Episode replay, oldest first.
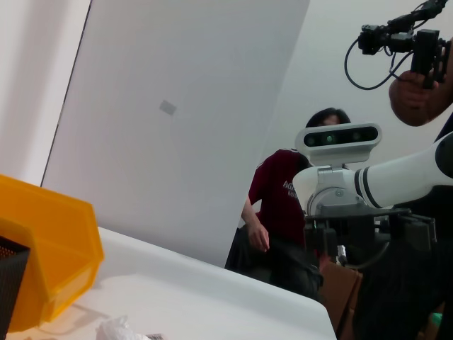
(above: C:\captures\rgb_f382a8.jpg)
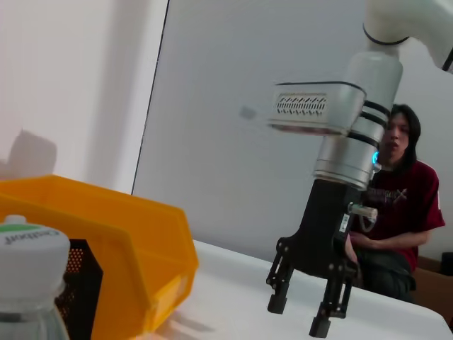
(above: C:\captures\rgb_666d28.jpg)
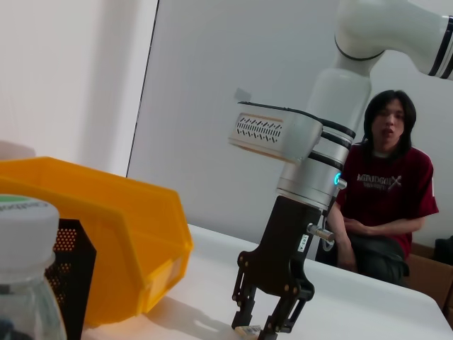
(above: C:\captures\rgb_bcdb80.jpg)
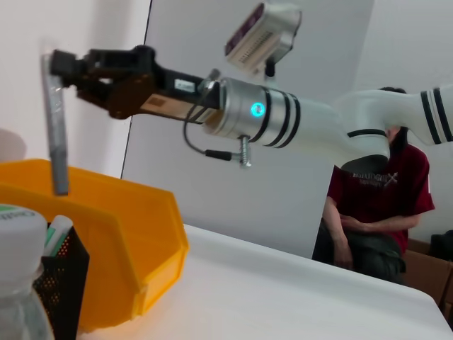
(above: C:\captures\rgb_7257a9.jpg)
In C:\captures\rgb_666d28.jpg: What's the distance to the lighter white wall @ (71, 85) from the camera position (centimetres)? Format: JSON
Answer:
{"value_cm": 63}
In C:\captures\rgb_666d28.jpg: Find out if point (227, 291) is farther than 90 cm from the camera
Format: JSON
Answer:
{"value": false}
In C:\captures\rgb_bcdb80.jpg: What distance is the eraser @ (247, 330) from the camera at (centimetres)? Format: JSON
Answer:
{"value_cm": 45}
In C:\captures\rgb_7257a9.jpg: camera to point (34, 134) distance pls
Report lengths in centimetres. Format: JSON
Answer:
{"value_cm": 60}
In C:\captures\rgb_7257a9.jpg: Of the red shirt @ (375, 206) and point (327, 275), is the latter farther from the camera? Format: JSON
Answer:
{"value": false}
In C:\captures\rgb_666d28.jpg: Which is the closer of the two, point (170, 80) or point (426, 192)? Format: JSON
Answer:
{"value": "point (170, 80)"}
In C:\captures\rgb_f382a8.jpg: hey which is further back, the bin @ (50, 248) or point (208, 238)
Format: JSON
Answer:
{"value": "point (208, 238)"}
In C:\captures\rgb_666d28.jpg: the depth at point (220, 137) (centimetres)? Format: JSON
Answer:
{"value_cm": 85}
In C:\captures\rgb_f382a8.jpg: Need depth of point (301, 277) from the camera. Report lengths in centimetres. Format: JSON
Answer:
{"value_cm": 190}
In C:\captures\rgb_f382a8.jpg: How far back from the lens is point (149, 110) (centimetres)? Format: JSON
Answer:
{"value_cm": 86}
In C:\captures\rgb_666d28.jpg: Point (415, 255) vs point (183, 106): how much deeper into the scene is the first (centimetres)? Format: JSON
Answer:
{"value_cm": 127}
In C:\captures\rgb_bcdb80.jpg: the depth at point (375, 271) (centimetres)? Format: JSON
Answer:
{"value_cm": 178}
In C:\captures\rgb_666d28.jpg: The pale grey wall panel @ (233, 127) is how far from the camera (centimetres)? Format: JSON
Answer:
{"value_cm": 84}
